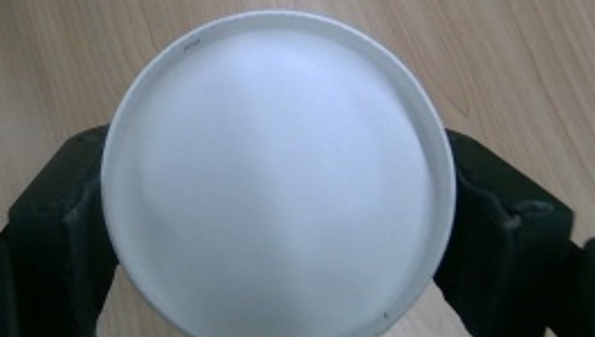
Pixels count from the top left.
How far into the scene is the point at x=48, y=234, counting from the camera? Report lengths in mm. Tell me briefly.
Estimated at 64 millimeters.

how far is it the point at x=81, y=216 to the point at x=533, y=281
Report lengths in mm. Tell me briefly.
The distance is about 67 millimeters.

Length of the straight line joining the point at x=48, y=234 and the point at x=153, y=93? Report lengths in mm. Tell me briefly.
27 millimeters or so.

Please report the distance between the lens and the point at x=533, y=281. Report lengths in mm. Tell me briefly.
It's roughly 78 millimeters from the lens.

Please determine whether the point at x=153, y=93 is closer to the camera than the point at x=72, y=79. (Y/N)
Y

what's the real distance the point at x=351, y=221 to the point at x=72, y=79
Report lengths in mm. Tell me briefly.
Somewhere around 249 millimeters.

